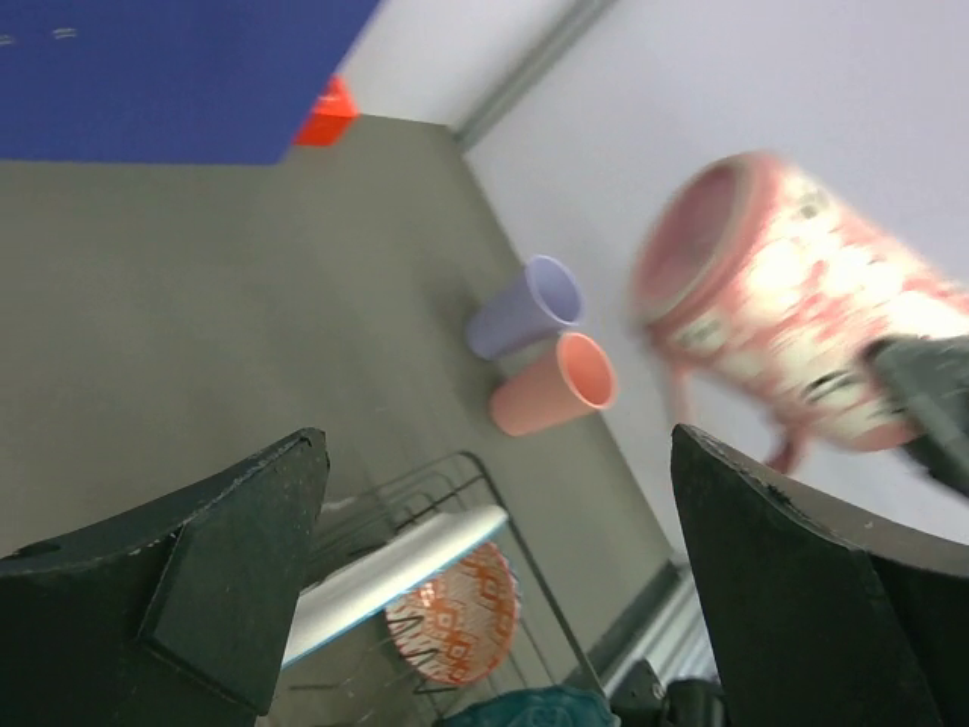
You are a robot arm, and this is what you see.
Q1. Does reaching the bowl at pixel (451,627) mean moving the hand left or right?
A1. left

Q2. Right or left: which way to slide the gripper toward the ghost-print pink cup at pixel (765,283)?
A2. right

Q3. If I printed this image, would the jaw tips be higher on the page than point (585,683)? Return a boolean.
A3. true

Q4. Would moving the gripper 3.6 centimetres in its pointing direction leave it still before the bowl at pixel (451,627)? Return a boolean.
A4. true

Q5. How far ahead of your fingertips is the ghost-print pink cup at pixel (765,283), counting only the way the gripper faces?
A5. around 7.5 centimetres

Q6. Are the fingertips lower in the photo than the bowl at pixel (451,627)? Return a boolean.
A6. false

